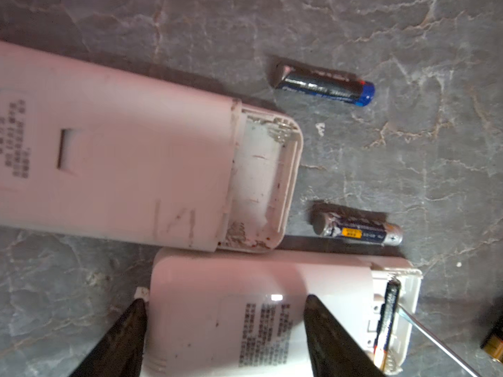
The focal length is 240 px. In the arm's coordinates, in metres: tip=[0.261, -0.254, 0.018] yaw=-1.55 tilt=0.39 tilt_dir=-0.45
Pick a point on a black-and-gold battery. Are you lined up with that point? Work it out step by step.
Black-and-gold battery: at (500, 345)
Going straight down, the gripper lands at: (223, 312)
Offset right in the image ≈ 0.164 m
Offset up in the image ≈ -0.046 m
Image right, in the arm's axes = (cos(yaw), sin(yaw)) = (cos(-1.55), sin(-1.55)) = (0.021, -1.000)
Image up, in the arm's axes = (-sin(yaw), cos(yaw)) = (1.000, 0.021)
Move = offset right × image right + offset up × image up = 0.164 × (0.021, -1.000) + (-0.046) × (1.000, 0.021) = (-0.043, -0.165) m
Target = tip + move = (0.261, -0.254) + (-0.043, -0.165) = (0.218, -0.419) m
Length of the move = √((-0.043)² + (-0.165)²) = 0.171 m
Lined up (within 0.02 m)? 0.171 ≥ 0.02, so no
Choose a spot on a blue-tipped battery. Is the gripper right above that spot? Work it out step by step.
Blue-tipped battery: at (315, 82)
Going straight down, the gripper lands at: (223, 312)
Offset right in the image ≈ 0.038 m
Offset up in the image ≈ 0.085 m
Image right, in the arm's axes = (cos(yaw), sin(yaw)) = (cos(-1.55), sin(-1.55)) = (0.021, -1.000)
Image up, in the arm's axes = (-sin(yaw), cos(yaw)) = (1.000, 0.021)
Move = offset right × image right + offset up × image up = 0.038 × (0.021, -1.000) + 0.085 × (1.000, 0.021) = (0.086, -0.036) m
Target = tip + move = (0.261, -0.254) + (0.086, -0.036) = (0.347, -0.290) m
Length of the move = √(0.086² + (-0.036)²) = 0.093 m
Lined up (within 0.02 m)? 0.093 ≥ 0.02, so no
